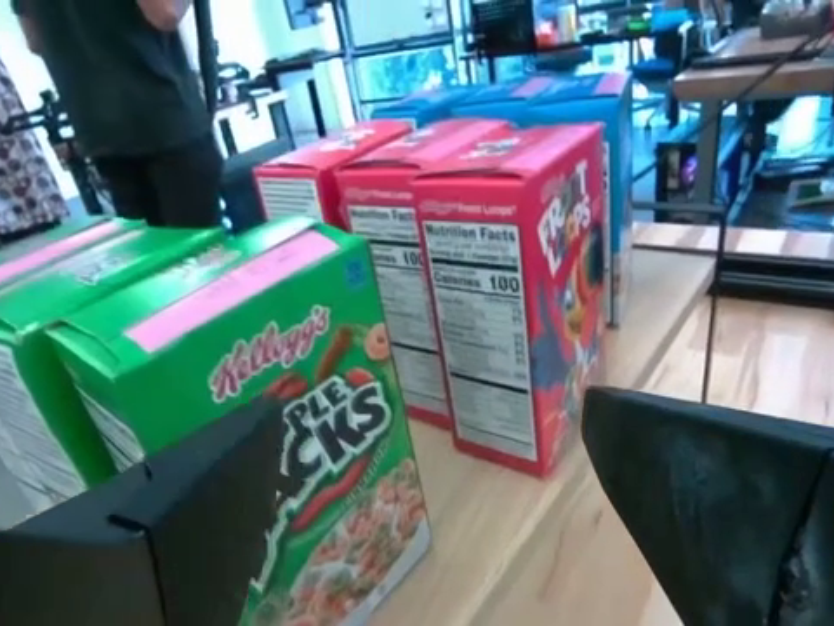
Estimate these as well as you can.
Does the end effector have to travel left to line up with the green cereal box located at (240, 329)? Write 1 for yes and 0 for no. 1
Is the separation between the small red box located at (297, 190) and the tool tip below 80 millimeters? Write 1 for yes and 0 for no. 0
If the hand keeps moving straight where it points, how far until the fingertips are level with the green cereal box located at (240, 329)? 0.027 meters
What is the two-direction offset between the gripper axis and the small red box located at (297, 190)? left: 0.046 meters, then up: 0.024 meters
